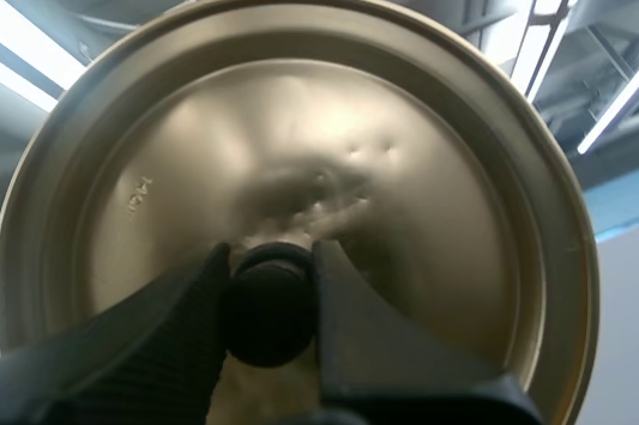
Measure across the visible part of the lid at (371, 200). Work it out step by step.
Physical size ≈ 17.6 cm
Edges: (27, 149), (592, 233)
Size in the image = √((592 - 27)² + (233 - 149)²) = 571 px
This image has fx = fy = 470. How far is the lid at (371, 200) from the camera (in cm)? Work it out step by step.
Depth = focal length × physical size / size in the image = 470 × 17.6 / 571 = 14.5 cm
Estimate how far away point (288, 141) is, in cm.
15.2
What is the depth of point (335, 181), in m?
0.152
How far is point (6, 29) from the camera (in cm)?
123.8
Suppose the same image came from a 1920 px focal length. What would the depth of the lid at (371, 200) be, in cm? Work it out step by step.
Depth = focal length × physical size / size in the image = 1920 × 17.6 / 571 = 59.2 cm
